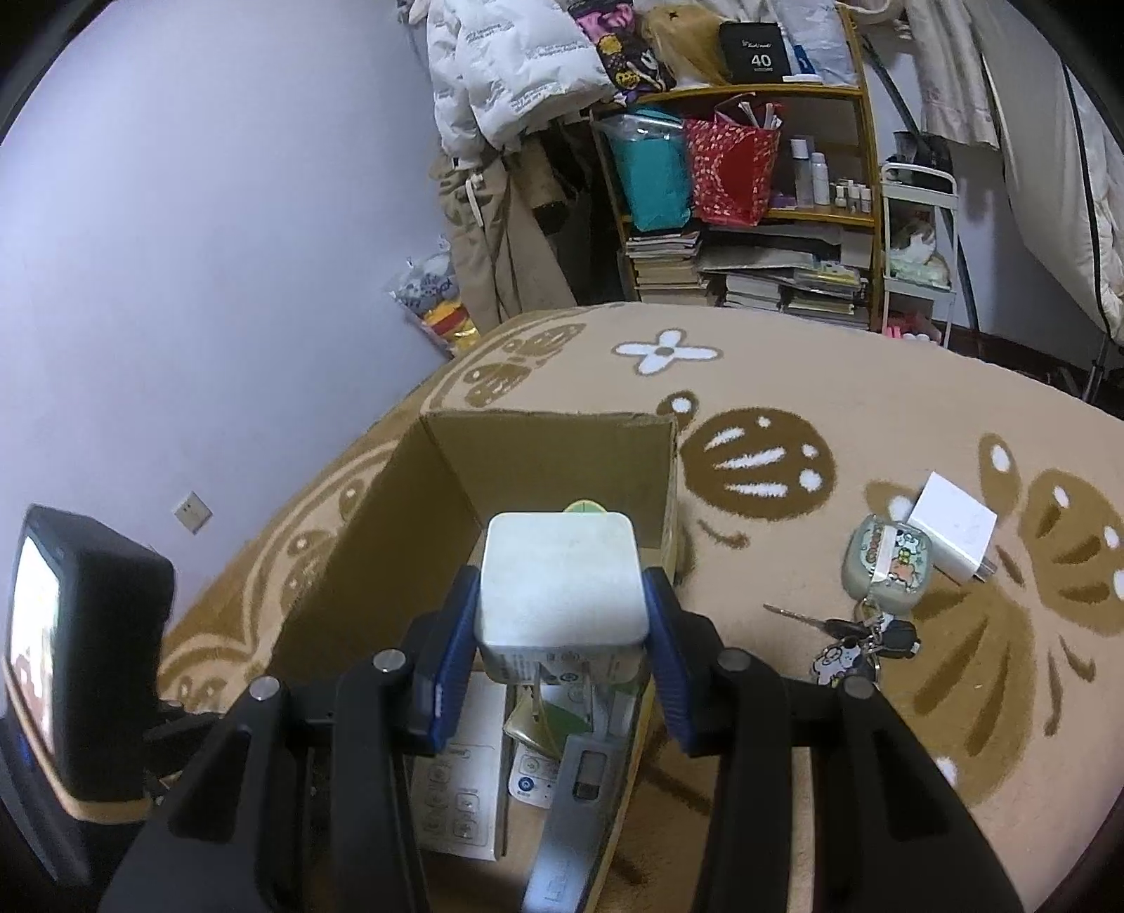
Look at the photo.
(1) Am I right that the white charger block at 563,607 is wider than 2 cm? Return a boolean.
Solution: true
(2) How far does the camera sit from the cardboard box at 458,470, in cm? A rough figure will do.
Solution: 27 cm
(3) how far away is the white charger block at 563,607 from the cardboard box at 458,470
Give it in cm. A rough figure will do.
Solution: 18 cm
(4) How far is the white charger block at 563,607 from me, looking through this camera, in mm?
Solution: 104 mm
